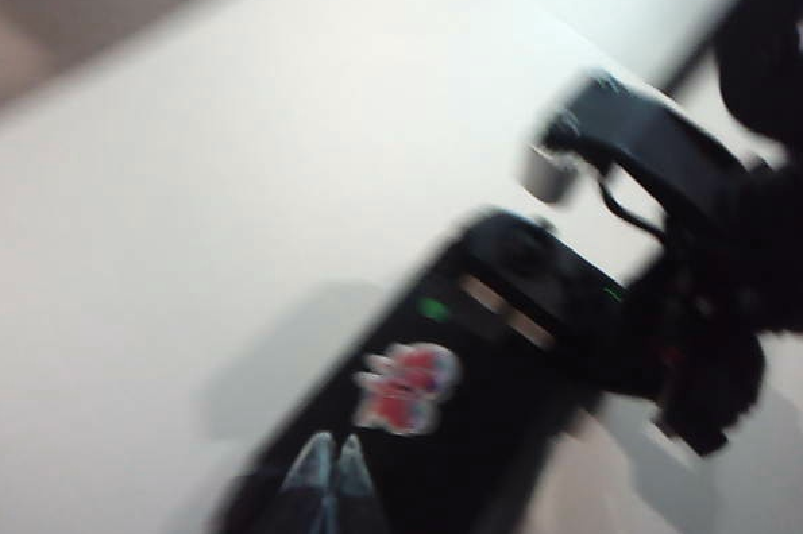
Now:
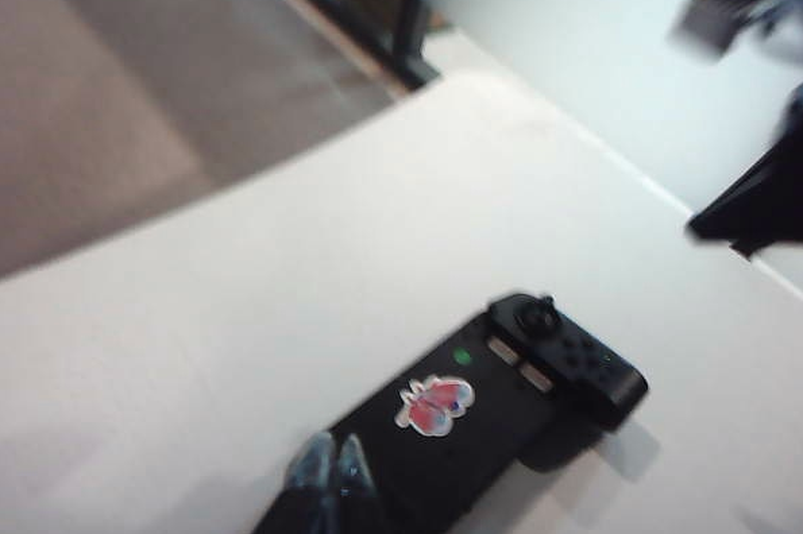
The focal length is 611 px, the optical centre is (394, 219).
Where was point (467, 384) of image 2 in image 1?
[448, 352]
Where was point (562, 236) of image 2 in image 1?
[522, 128]
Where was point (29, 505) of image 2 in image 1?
out of view
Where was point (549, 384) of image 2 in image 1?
[549, 338]
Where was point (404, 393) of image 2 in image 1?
[362, 375]
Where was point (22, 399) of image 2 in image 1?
out of view
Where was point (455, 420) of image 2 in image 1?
[442, 407]
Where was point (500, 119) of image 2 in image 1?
out of view
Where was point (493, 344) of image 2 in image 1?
[469, 285]
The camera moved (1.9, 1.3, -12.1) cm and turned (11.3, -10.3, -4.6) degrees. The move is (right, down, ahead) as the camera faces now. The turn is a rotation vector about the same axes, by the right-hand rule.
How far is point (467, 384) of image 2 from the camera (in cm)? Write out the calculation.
In image 1: (448, 352)
Lens distortion: small
Corrected for the turn = (448, 352) rotated by (-11.3, 10.3, 4.6) degrees = (552, 502)
Shift in y = 502 − 384 = 118 px
Pixels from centre = 502 − 219 = 283 px
Depth = (focal length × move down − pixels from centre × move ahead) / shift = (611 × 1.3 − 283 × (-12.1)) / 118 = (794.3 − (-3424.3)) / 118 = 4218.6 / 118 = 35.8 cm
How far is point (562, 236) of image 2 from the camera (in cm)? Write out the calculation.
In image 1: (522, 128)
Lens distortion: small
Corrected for the turn = (522, 128) rotated by (-11.3, 10.3, 4.6) degrees = (644, 263)
Shift in x = 644 − 562 = 82 px
Pixels from centre = 644 − 394 = 250 px
Depth = (focal length × move right − pixels from centre × move ahead) / shift = (611 × 1.9 − 250 × (-12.1)) / 82 = (1160.9 − (-3025)) / 82 = 4185.9 / 82 = 51.0 cm
